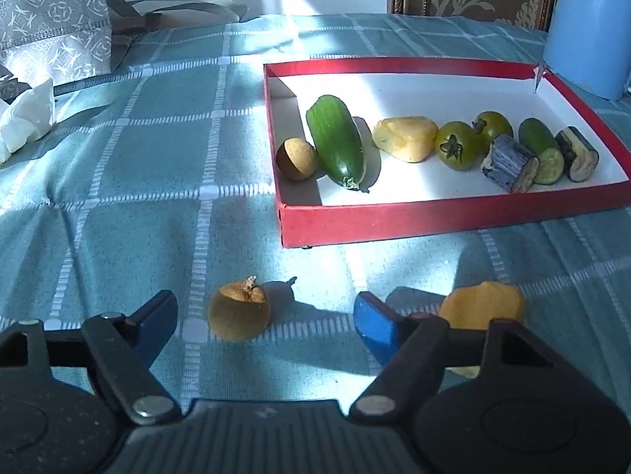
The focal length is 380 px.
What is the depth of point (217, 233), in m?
0.23
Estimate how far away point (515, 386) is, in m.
0.06
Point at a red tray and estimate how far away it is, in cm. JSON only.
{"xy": [408, 211], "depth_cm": 19.5}
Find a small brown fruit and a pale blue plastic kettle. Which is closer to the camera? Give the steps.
Small brown fruit: at (239, 312), depth ≈ 16.8 cm
Pale blue plastic kettle: at (575, 54), depth ≈ 35.5 cm
Depths: 16.8 < 35.5
Answer: small brown fruit
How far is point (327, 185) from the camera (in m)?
0.25
